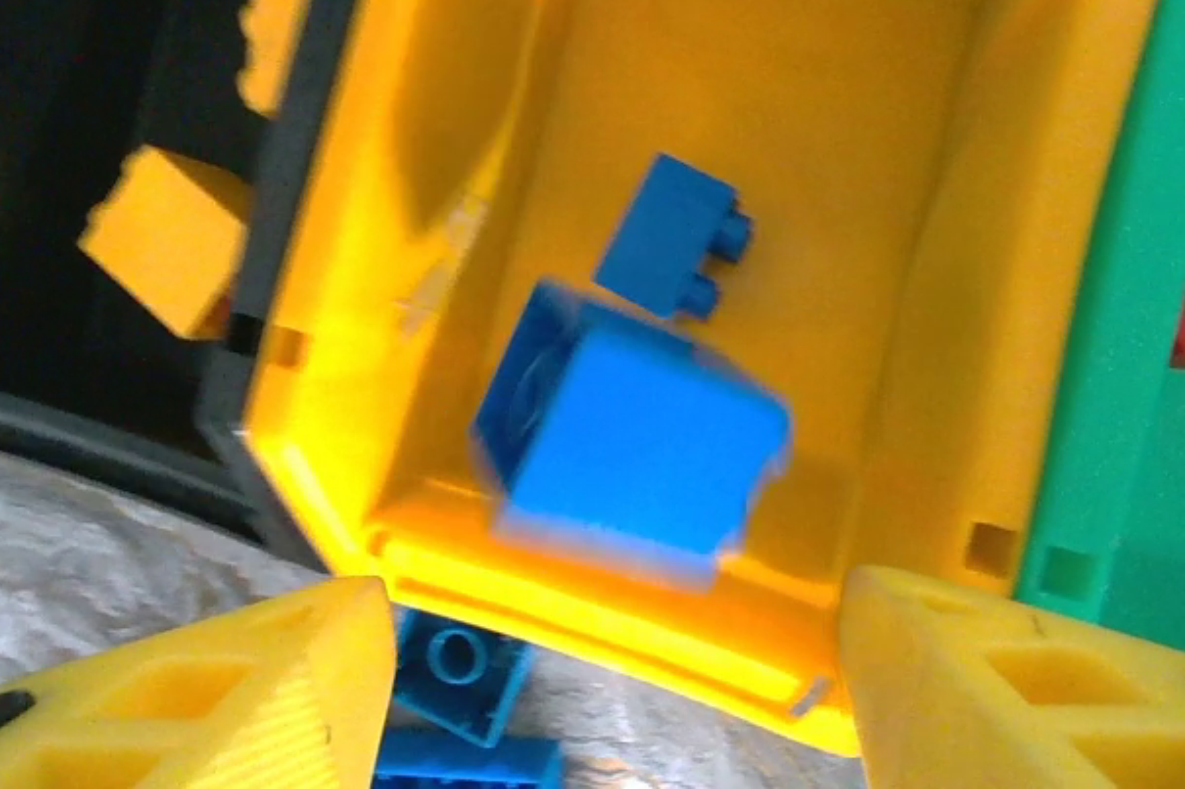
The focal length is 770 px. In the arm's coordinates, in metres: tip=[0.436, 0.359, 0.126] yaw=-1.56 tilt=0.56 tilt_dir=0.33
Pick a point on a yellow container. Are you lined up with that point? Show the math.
Yellow container: pixel (919, 339)
Spot straight below the gripper: (654, 552)
Offset right in the image ≈ 0.051 m
Offset up in the image ≈ 0.036 m
Image right, in the arm's axes = (cos(yaw), sin(yaw)) = (cos(-1.56), sin(-1.56)) = (0.011, -1.000)
Image up, in the arm's axes = (-sin(yaw), cos(yaw)) = (1.000, 0.011)
Move = offset right × image right + offset up × image up = 0.051 × (0.011, -1.000) + 0.036 × (1.000, 0.011) = (0.037, -0.051) m
Target = tip + move = (0.436, 0.359) + (0.037, -0.051) = (0.473, 0.308) m
Length of the move = √(0.037² + (-0.051)²) = 0.063 m
Lined up (within 0.02 m)? 0.063 ≥ 0.02, so no
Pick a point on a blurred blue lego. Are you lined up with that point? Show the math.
Blurred blue lego: pixel (635, 437)
Spot straight below the gripper: (654, 552)
Offset right in the image ≈ -0.002 m
Offset up in the image ≈ 0.019 m
Image right, in the arm's axes = (cos(yaw), sin(yaw)) = (cos(-1.56), sin(-1.56)) = (0.011, -1.000)
Image up, in the arm's axes = (-sin(yaw), cos(yaw)) = (1.000, 0.011)
Move = offset right × image right + offset up × image up = -0.002 × (0.011, -1.000) + 0.019 × (1.000, 0.011) = (0.019, 0.002) m
Target = tip + move = (0.436, 0.359) + (0.019, 0.002) = (0.455, 0.361) m
Length of the move = √(0.019² + 0.002²) = 0.019 m
Lined up (within 0.02 m)? 0.019 < 0.02, so yes
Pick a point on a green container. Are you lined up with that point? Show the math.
Green container: pixel (1135, 241)
Spot straight below the gripper: (654, 552)
Offset right in the image ≈ 0.070 m
Offset up in the image ≈ 0.046 m
Image right, in the arm's axes = (cos(yaw), sin(yaw)) = (cos(-1.56), sin(-1.56)) = (0.011, -1.000)
Image up, in the arm's axes = (-sin(yaw), cos(yaw)) = (1.000, 0.011)
Move = offset right × image right + offset up × image up = 0.070 × (0.011, -1.000) + 0.046 × (1.000, 0.011) = (0.047, -0.069) m
Target = tip + move = (0.436, 0.359) + (0.047, -0.069) = (0.483, 0.290) m
Length of the move = √(0.047² + (-0.069)²) = 0.083 m
Lined up (within 0.02 m)? 0.083 ≥ 0.02, so no
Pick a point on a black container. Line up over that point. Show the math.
Black container: pixel (96, 46)
Spot straight below the gripper: (654, 552)
Offset right in the image ≈ -0.154 m
Offset up in the image ≈ 0.122 m
Image right, in the arm's axes = (cos(yaw), sin(yaw)) = (cos(-1.56), sin(-1.56)) = (0.011, -1.000)
Image up, in the arm's axes = (-sin(yaw), cos(yaw)) = (1.000, 0.011)
Move = offset right × image right + offset up × image up = -0.154 × (0.011, -1.000) + 0.122 × (1.000, 0.011) = (0.120, 0.155) m
Target = tip + move = (0.436, 0.359) + (0.120, 0.155) = (0.556, 0.514) m
Length of the move = √(0.120² + 0.155²) = 0.196 m
Lined up before moving (within 0.02 m)? 0.196 ≥ 0.02, so no
